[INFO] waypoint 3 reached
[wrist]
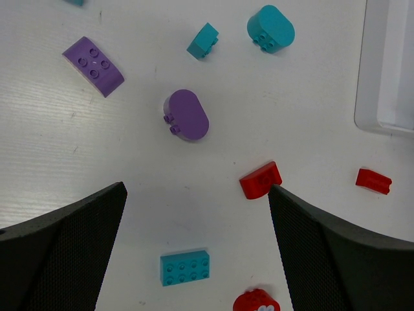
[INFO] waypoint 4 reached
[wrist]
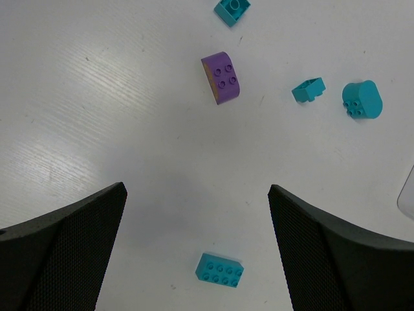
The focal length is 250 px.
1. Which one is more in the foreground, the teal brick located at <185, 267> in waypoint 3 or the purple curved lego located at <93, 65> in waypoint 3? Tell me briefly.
The purple curved lego is nearer.
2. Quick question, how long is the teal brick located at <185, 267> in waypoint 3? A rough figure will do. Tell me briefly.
It comes to about 65 mm.
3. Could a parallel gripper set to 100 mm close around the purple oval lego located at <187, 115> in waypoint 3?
yep
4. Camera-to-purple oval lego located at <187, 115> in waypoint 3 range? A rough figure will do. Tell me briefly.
It's roughly 300 mm from the lens.
